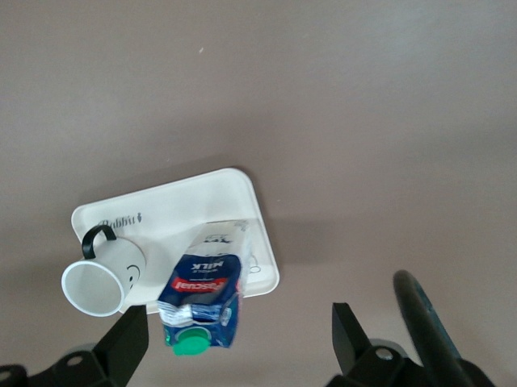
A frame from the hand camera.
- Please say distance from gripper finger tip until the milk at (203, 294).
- 157 mm
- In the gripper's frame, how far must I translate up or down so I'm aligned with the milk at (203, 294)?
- down: 56 mm
